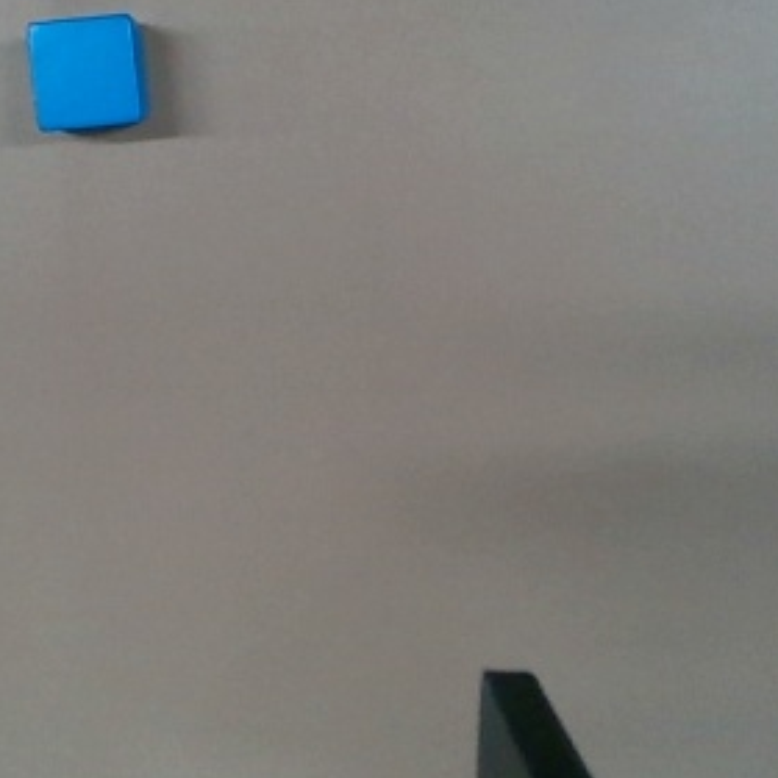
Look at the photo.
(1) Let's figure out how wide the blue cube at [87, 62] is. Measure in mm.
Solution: approx. 51 millimetres
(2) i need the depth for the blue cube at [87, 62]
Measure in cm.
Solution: approx. 49.0 centimetres
